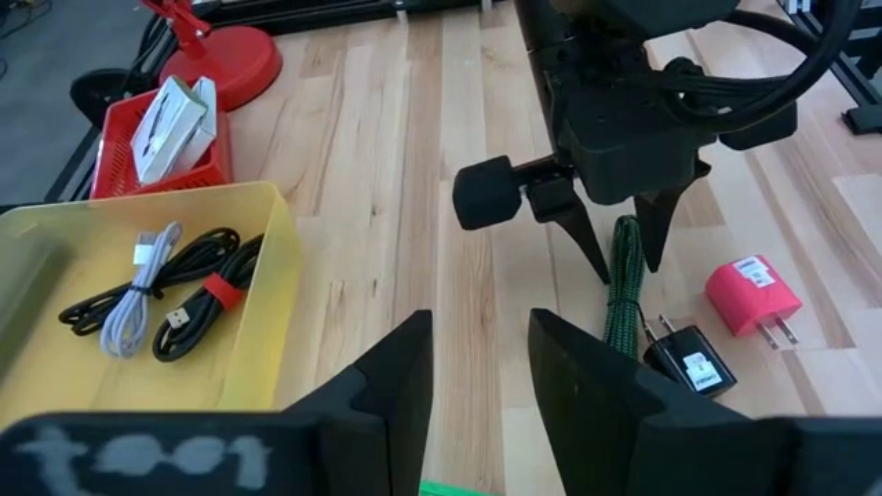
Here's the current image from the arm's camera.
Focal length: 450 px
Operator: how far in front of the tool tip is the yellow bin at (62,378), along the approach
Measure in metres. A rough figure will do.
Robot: 0.20 metres
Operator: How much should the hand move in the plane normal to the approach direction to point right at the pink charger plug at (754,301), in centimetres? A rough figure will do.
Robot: right: 18 centimetres, down: 6 centimetres
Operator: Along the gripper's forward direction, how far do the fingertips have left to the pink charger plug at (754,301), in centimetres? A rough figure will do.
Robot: 15 centimetres
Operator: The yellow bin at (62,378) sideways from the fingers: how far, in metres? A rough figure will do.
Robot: left: 0.31 metres
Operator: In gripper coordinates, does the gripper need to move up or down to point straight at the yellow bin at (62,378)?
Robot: down
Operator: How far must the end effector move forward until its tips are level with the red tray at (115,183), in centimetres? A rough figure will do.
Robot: 30 centimetres
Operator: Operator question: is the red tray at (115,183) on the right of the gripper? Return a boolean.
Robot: false
